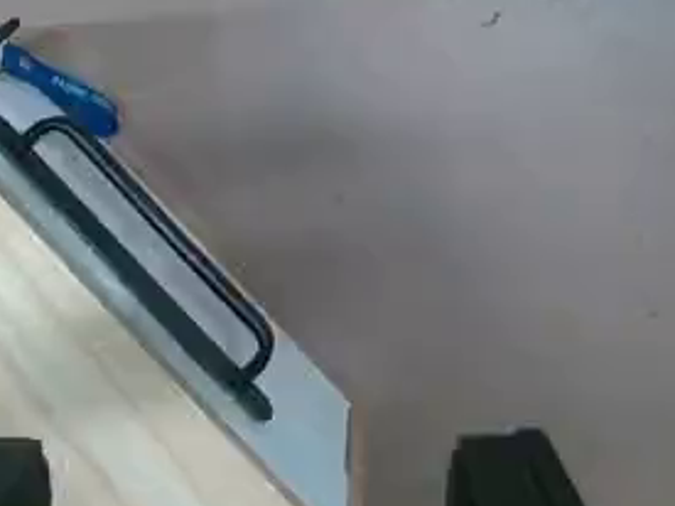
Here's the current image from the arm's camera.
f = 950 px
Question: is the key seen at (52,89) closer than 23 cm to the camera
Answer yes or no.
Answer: No

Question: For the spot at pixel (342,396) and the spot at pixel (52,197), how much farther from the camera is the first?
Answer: 19.0 cm

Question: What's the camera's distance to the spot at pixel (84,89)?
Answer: 58.0 cm

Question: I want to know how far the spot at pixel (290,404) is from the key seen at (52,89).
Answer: 23.4 cm

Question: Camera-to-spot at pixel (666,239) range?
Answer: 62.2 cm

